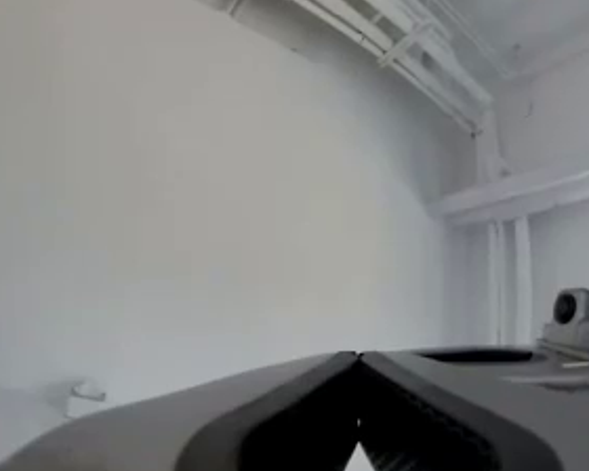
Tell which is farther away: the spot at pixel [468, 110] or the spot at pixel [276, 358].
(A) the spot at pixel [276, 358] (B) the spot at pixel [468, 110]
B
How far is the spot at pixel [163, 19] away from the spot at pixel [297, 310]?
(A) 1.57 meters (B) 0.42 meters (C) 0.22 meters (D) 0.81 meters
A
distance from camera to the spot at pixel [163, 19]?
(A) 0.81 meters (B) 1.34 meters
B
I want to know how far the spot at pixel [259, 120] is from the camera.
(A) 1.01 meters (B) 1.53 meters
B
Please report the distance between the lens and the spot at pixel [297, 310].
(A) 0.38 meters (B) 0.19 meters (C) 0.75 meters (D) 1.50 meters
D
Give me the direct distance from the spot at pixel [83, 171] to the spot at pixel [259, 120].
(A) 3.40 meters (B) 1.68 meters (C) 0.83 meters (D) 0.41 meters
C
How far is the spot at pixel [83, 17] from where the picture was taken?
(A) 4.18 meters (B) 2.73 meters (C) 1.16 meters (D) 1.78 meters
C
Find the distance between the spot at pixel [276, 358] and the spot at pixel [468, 110].
(A) 1.96 meters (B) 2.98 meters
A
